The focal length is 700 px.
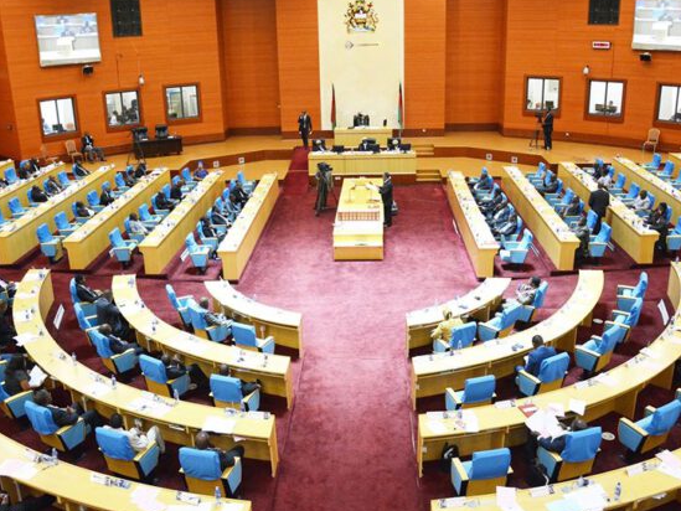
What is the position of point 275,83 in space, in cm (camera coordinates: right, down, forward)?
(-244, -650, 2652)

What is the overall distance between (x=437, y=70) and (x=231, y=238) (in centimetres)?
1306

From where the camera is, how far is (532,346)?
398 inches

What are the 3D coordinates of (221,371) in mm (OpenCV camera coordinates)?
(-1668, 1623, 9875)

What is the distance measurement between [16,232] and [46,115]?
9.50m

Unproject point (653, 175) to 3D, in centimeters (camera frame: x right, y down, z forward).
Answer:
(822, -211, 1863)

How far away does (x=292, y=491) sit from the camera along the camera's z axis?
27.1 feet

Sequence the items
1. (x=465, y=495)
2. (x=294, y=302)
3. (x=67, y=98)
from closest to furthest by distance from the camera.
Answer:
(x=465, y=495)
(x=294, y=302)
(x=67, y=98)

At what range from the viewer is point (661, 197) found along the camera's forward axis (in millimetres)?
17256

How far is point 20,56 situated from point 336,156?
1078cm

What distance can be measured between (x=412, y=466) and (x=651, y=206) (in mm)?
11523

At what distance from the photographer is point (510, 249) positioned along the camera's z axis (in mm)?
14759

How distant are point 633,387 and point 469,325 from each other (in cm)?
243

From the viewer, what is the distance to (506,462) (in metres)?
7.57

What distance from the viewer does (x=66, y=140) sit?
2397 centimetres

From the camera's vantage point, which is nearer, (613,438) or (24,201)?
(613,438)

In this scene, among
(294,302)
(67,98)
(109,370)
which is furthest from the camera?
(67,98)

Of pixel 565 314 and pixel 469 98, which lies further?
pixel 469 98

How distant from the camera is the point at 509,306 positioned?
11.4 meters

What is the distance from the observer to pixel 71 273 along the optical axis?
15.3 meters

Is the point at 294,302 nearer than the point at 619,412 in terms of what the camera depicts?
No

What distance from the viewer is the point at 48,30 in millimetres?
22756

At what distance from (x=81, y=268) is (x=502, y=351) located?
31.4 feet
